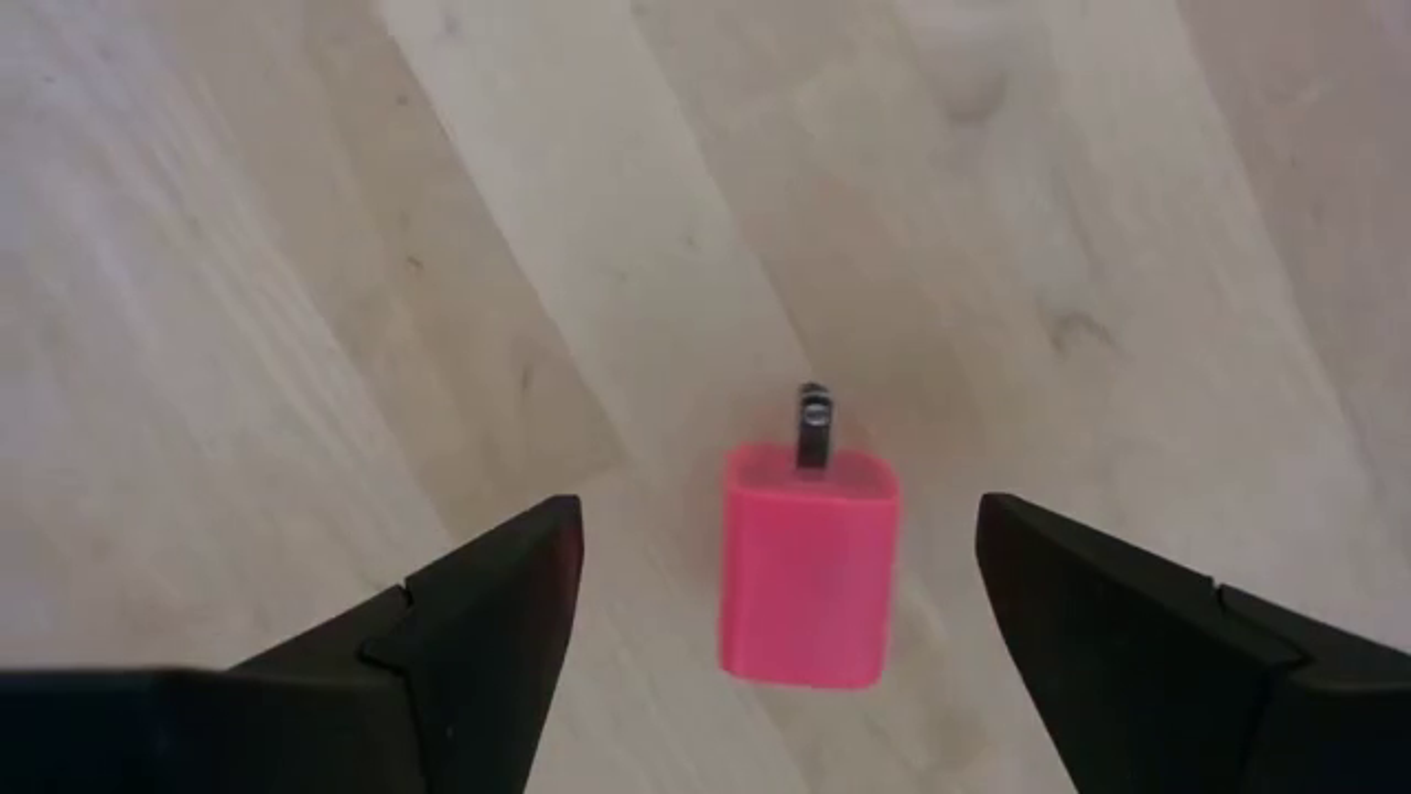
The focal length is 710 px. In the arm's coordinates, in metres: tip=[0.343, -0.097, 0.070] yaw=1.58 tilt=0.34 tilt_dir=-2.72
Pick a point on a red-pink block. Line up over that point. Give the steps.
Red-pink block: pixel (810, 565)
Where the gripper would land: (782, 498)
Offset right in the image ≈ 0.005 m
Offset up in the image ≈ -0.012 m
Image right, in the arm's axes = (cos(yaw), sin(yaw)) = (cos(1.58), sin(1.58)) = (-0.009, 1.000)
Image up, in the arm's axes = (-sin(yaw), cos(yaw)) = (-1.000, -0.009)
Move = offset right * image right + offset up * image up = 0.005 * (-0.009, 1.000) + (-0.012) * (-1.000, -0.009) = (0.012, 0.005) m
Goal = tip + move = (0.343, -0.097) + (0.012, 0.005) = (0.355, -0.092) m
Length of the move = sqrt(0.012^2 + 0.005^2) = 0.013 m
Lined up before the move (within 0.02 m)? 0.013 < 0.02, so yes
